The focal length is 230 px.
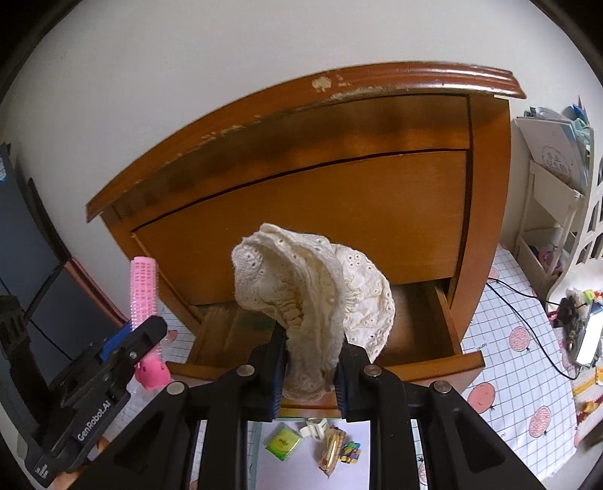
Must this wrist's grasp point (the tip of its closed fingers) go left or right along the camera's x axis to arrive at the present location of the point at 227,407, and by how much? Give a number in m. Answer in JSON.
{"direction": "left", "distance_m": 0.026}

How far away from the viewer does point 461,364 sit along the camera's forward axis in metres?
0.160

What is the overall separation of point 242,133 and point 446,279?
10.87 inches

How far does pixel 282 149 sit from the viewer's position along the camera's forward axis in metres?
0.164

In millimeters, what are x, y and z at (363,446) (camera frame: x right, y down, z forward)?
(108, 335, 323)

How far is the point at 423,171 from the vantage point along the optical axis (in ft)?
0.528

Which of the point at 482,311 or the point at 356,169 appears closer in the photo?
the point at 356,169

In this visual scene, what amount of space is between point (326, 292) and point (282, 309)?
0.026 metres

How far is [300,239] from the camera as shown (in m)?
0.100

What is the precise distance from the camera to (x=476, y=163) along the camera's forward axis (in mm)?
140

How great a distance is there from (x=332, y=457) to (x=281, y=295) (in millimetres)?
360

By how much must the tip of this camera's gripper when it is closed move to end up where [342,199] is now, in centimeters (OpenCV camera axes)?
(3.1, -9.3, 6.1)

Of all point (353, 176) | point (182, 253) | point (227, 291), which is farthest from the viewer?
point (227, 291)

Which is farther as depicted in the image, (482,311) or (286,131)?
(482,311)

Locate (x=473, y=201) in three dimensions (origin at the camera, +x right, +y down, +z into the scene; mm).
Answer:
(152, -58, 164)

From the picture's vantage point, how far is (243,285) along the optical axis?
0.116 metres

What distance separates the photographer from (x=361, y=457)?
308mm

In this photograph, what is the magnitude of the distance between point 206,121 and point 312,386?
175 mm

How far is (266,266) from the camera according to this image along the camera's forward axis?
0.369ft

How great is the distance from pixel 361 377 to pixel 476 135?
0.192m

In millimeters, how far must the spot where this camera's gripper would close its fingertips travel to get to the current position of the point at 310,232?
112

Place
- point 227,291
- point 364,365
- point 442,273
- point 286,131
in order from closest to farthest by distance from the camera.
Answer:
point 364,365, point 286,131, point 442,273, point 227,291

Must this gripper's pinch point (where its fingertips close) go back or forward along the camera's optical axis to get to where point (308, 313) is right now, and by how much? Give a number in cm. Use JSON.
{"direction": "back", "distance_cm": 3.6}

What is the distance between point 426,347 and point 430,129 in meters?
0.270

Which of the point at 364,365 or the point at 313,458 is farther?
the point at 313,458

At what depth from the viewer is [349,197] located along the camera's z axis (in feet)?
0.617

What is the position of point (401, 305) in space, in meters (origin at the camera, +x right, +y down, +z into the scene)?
(0.153, 0.063, 0.343)
